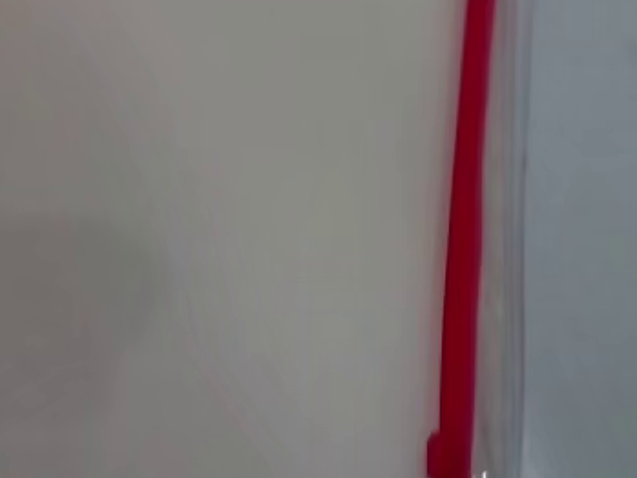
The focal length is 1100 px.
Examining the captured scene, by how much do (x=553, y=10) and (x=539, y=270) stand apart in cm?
10.3

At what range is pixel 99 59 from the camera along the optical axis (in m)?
0.310

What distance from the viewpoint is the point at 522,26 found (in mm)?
352

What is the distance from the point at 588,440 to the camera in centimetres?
27.3

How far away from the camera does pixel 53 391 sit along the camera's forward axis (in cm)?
25.4

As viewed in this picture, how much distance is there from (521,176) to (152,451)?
13.4 centimetres

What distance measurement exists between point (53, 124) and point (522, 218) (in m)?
0.131

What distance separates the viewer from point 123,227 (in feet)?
0.927

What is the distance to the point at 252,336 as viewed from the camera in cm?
27.3

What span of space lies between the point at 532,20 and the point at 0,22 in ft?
0.538

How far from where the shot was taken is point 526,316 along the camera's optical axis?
291 mm

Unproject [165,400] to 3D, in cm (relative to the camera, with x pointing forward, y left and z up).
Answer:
(25.9, 3.6, -3.8)

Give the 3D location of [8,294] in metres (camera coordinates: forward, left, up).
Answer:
(0.265, 0.074, -0.013)

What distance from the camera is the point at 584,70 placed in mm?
346

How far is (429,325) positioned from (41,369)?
0.098 meters

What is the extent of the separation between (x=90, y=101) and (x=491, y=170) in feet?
0.376

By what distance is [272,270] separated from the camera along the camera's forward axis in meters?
0.285

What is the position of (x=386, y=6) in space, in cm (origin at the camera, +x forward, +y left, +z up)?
(34.6, -2.1, 7.3)
